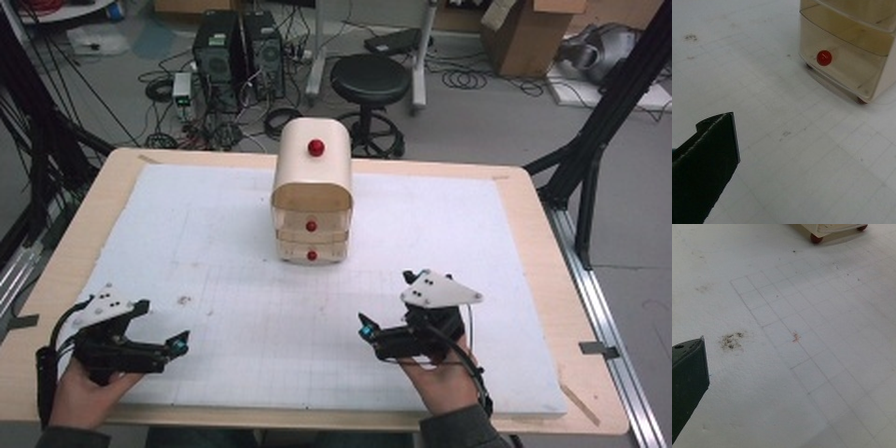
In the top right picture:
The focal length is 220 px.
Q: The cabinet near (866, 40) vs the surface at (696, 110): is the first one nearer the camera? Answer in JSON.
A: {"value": true}
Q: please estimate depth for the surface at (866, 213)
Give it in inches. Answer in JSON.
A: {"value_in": 7.3}
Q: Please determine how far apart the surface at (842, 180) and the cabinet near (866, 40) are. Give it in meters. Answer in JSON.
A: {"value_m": 0.137}
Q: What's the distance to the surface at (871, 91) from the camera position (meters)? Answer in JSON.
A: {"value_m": 0.239}
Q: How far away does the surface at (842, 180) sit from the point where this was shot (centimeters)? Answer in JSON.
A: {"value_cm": 20.7}
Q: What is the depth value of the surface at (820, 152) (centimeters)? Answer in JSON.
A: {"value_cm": 22.7}
